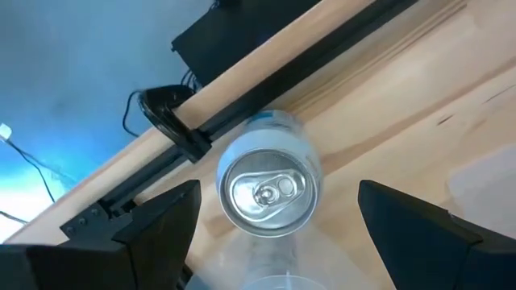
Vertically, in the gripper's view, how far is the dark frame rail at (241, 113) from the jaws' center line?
4 millimetres up
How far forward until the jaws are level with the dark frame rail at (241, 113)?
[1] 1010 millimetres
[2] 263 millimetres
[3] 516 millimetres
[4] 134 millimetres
[4] 134 millimetres
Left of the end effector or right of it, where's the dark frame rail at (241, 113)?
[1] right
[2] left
[2] left
